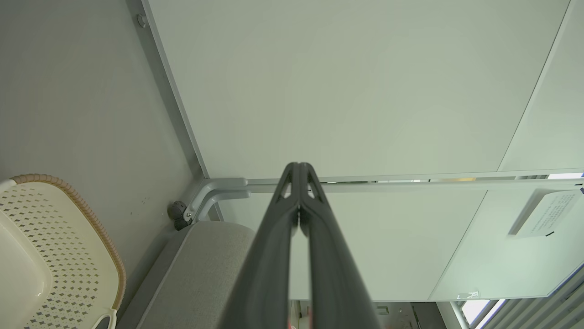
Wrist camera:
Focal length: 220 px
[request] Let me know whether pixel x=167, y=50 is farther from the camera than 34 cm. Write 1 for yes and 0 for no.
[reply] 1
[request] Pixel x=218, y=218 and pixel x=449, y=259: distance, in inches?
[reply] I get 49.2 in.
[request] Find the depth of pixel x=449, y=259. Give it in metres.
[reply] Estimated at 1.187 m.
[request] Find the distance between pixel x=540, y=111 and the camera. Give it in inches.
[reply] 29.0 in, roughly.
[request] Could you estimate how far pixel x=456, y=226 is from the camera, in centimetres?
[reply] 105.3 cm or so.
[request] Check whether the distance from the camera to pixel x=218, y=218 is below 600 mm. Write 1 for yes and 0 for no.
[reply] 0
